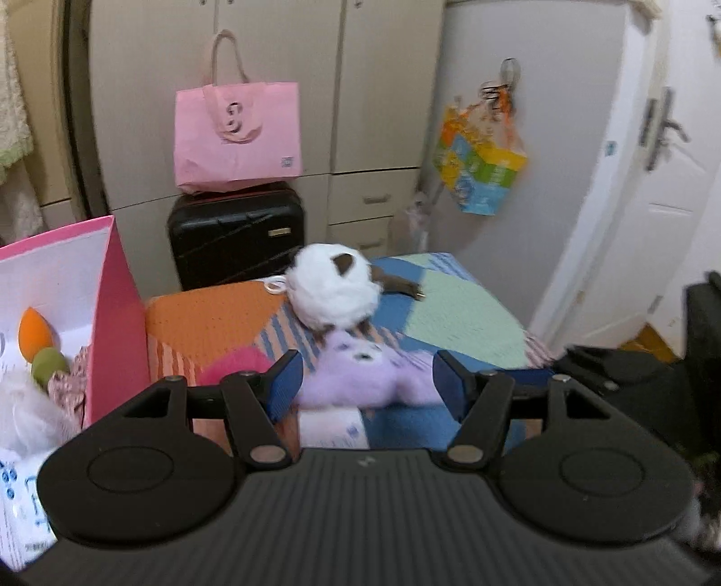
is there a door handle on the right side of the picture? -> yes, there's a handle on the white door at the right.
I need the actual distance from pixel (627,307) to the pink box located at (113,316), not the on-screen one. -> approximately 139.1cm
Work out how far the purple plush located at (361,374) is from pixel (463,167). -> approximately 74.0cm
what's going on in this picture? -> a black two-fingered gripper is reaching over a patchwork-covered surface with a purple plush, a fluffy white one and a pink-sided box on it, with cabinets, bags and a door in the background.
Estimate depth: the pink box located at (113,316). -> approximately 17.0cm
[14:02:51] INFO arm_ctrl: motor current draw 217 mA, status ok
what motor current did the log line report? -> 217 mA
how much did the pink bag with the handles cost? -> i can't tell what it cost from a photo.
